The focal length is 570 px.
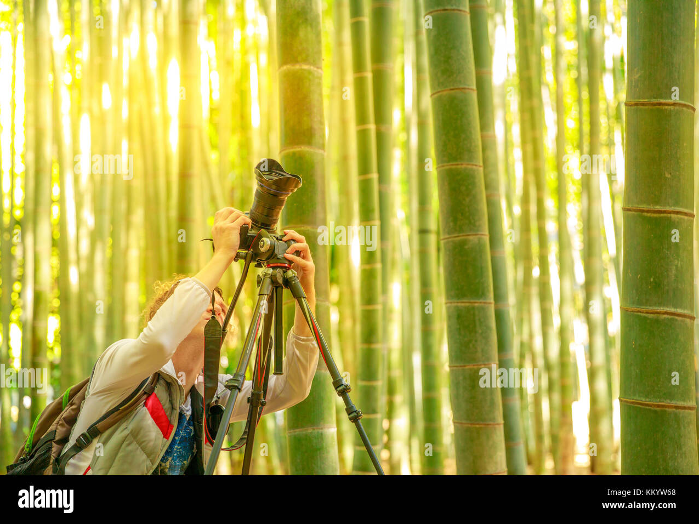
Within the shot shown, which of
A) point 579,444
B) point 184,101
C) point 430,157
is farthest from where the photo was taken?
point 579,444

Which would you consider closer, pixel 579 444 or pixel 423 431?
pixel 423 431

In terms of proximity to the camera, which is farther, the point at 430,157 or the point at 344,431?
the point at 344,431

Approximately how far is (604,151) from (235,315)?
7.82 ft

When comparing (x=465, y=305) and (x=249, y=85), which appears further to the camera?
(x=249, y=85)

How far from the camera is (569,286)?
9.99ft

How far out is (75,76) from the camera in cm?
343

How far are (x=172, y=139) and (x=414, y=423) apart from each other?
6.28 feet

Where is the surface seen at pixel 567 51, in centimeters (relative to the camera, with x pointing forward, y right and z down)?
(355, 136, -132)

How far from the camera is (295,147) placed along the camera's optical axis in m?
1.24

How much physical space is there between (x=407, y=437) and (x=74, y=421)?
6.52ft

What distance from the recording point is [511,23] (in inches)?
127

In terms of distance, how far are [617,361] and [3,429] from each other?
12.1ft

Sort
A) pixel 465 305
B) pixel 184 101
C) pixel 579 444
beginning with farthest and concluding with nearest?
pixel 579 444 > pixel 184 101 > pixel 465 305

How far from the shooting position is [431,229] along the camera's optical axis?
89.1 inches

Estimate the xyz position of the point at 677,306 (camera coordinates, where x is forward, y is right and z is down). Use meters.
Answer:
(0.94, 0.55, 0.07)

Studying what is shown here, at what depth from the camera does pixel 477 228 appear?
128 cm

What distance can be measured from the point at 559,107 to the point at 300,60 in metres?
2.05

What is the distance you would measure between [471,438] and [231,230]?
715 millimetres

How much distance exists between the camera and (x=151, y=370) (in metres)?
1.01

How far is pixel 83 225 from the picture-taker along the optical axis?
3.23 meters

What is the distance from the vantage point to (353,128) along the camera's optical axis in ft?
8.66

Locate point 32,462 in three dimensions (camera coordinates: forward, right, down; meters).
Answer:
(1.00, -0.56, 0.36)
